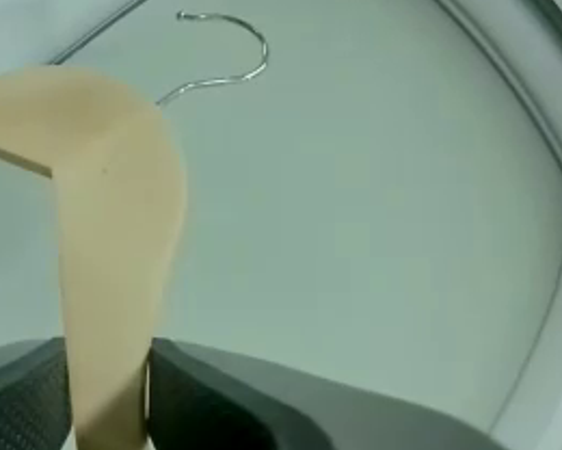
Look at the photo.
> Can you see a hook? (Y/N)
Y
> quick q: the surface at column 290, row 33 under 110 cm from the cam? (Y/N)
Y
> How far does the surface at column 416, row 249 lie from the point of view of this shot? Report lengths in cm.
~85.8 cm
